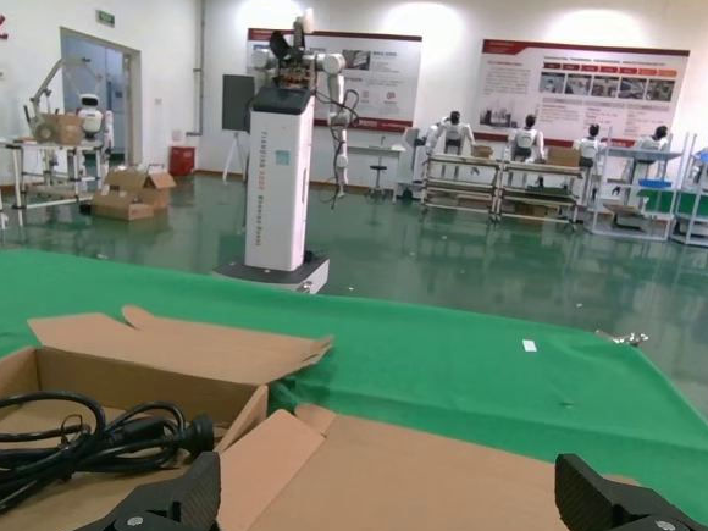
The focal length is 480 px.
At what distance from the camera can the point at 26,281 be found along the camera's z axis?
78.4 centimetres

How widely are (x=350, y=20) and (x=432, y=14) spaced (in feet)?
3.425

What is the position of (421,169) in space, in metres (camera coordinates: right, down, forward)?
(0.863, -1.230, 6.113)

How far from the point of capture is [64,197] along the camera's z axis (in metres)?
4.961

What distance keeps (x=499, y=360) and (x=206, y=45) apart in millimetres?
7208

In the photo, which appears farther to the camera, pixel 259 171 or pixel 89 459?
pixel 259 171

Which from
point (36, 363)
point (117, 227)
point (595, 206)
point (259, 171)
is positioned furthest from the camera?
point (595, 206)

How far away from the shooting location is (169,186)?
201.74 inches

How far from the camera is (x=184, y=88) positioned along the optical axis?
6.725m

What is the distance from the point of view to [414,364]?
2.029 feet

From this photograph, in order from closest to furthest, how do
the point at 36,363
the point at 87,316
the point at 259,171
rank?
the point at 36,363 < the point at 87,316 < the point at 259,171

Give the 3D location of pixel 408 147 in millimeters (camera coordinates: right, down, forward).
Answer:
(699, -1524, 6165)

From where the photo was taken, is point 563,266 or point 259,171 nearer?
point 259,171

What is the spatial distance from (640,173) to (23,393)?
6.387m

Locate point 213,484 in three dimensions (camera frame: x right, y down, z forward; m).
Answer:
(-0.044, 0.068, 0.148)

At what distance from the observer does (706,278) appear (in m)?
4.146

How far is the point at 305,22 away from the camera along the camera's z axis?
253.8 cm

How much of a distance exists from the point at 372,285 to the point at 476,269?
1033mm

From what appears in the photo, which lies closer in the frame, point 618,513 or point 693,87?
point 618,513

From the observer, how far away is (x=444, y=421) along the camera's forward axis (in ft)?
1.649

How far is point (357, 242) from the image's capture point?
441.8 cm

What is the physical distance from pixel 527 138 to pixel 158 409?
19.004ft

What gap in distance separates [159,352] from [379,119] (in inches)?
243.60
